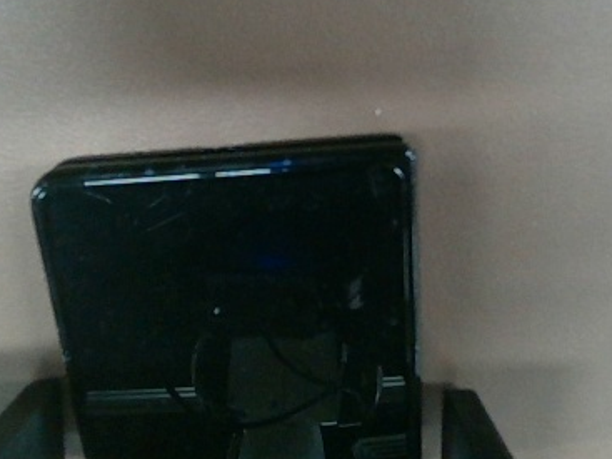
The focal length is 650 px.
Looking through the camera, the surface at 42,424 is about 14 centimeters away.
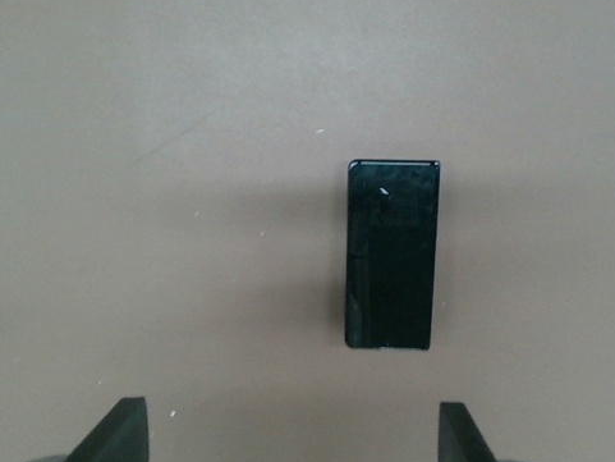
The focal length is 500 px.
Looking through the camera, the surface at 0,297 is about 42 centimeters away.
